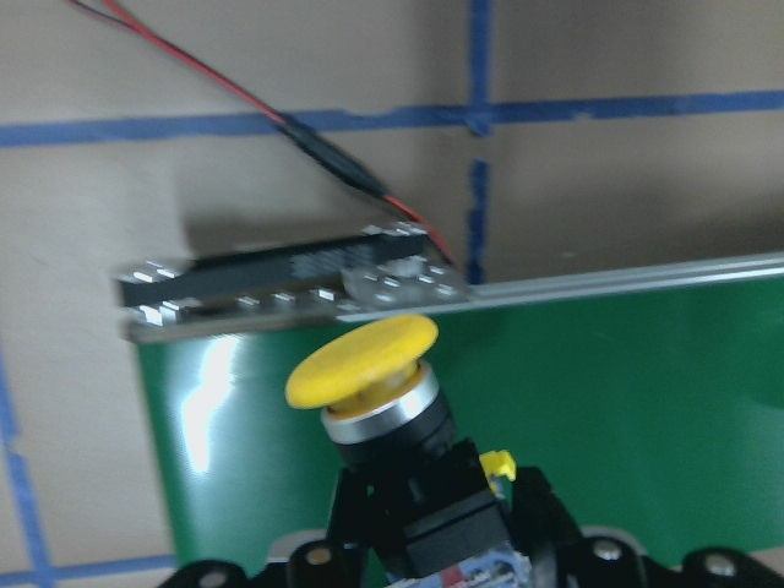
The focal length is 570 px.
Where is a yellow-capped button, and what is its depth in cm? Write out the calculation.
Pixel: (365, 366)
Endpoints: (291, 405), (437, 332)
Size in the image = sqrt((437 - 291)^2 + (405 - 332)^2) = 163 px
Physical size: about 4.2 cm
Depth = focal length * physical size / size in the image = 570 * 4.2 / 163 = 14.7 cm
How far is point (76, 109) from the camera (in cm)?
24.9
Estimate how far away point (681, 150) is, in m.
0.292
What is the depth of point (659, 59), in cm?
27.6
